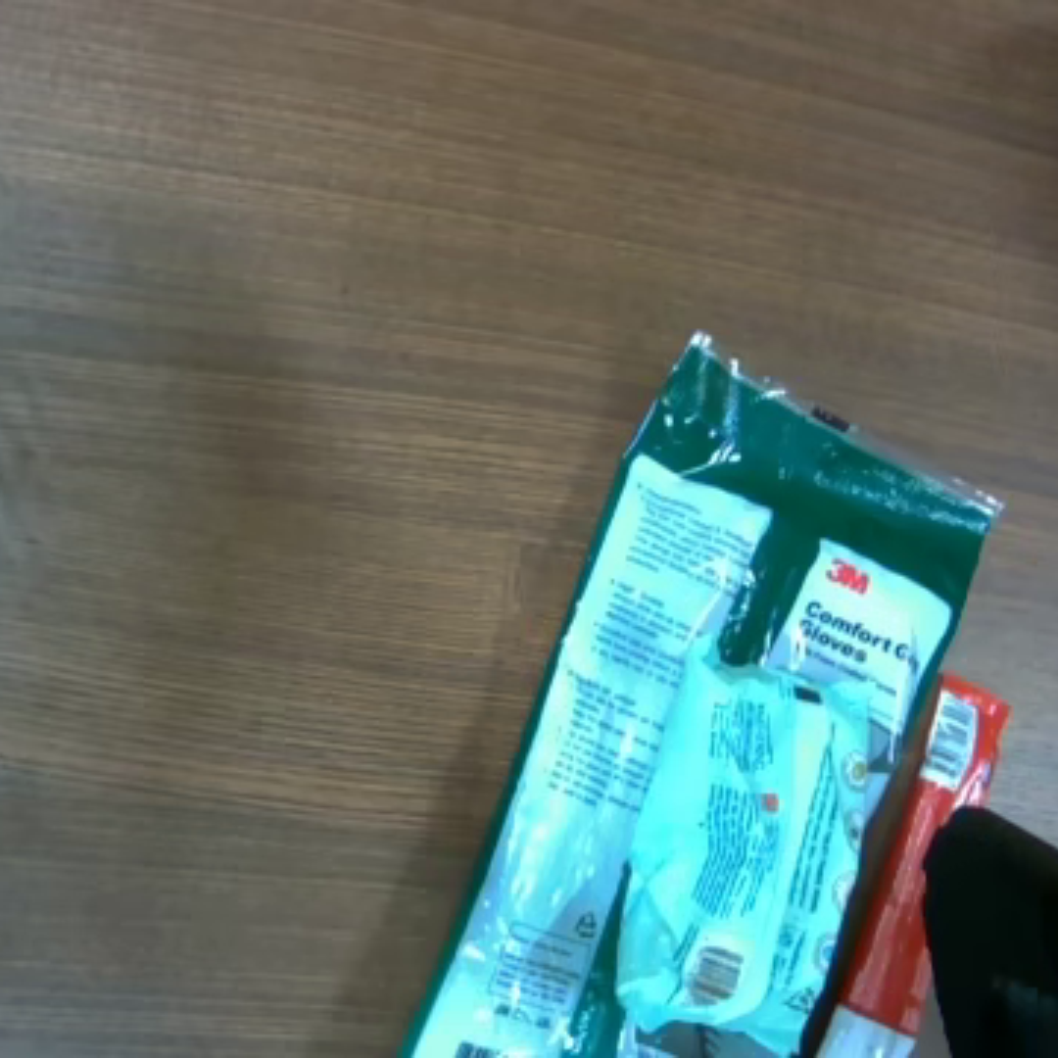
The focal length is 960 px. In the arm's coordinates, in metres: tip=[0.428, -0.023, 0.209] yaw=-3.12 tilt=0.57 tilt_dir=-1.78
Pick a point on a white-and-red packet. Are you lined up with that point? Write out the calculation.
White-and-red packet: at (868, 1012)
Spot straight below the gripper: (328, 701)
Gap right in the image: about 0.182 m
Gap up in the image: about -0.103 m
Image right, in the arm's axes = (cos(yaw), sin(yaw)) = (cos(-3.12), sin(-3.12)) = (-1.000, -0.022)
Image up, in the arm's axes = (-sin(yaw), cos(yaw)) = (0.022, -1.000)
Move = gap right * image right + gap up * image up = 0.182 * (-1.000, -0.022) + (-0.103) * (0.022, -1.000) = (-0.184, 0.099) m
Goal = tip + move = (0.428, -0.023) + (-0.184, 0.099) = (0.244, 0.076) m
Distance to move = sqrt((-0.184)^2 + 0.099^2) = 0.209 m
Lined up (within 0.02 m)? 0.209 >= 0.02, so no
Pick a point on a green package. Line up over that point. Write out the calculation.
Green package: at (789, 545)
Spot straight below the gripper: (328, 701)
Gap right in the image: about 0.155 m
Gap up in the image: about 0.054 m
Image right, in the arm's axes = (cos(yaw), sin(yaw)) = (cos(-3.12), sin(-3.12)) = (-1.000, -0.022)
Image up, in the arm's axes = (-sin(yaw), cos(yaw)) = (0.022, -1.000)
Move = gap right * image right + gap up * image up = 0.155 * (-1.000, -0.022) + 0.054 * (0.022, -1.000) = (-0.154, -0.057) m
Goal = tip + move = (0.428, -0.023) + (-0.154, -0.057) = (0.274, -0.080) m
Distance to move = sqrt((-0.154)^2 + (-0.057)^2) = 0.164 m
Lined up before moving (within 0.02 m)? 0.164 >= 0.02, so no
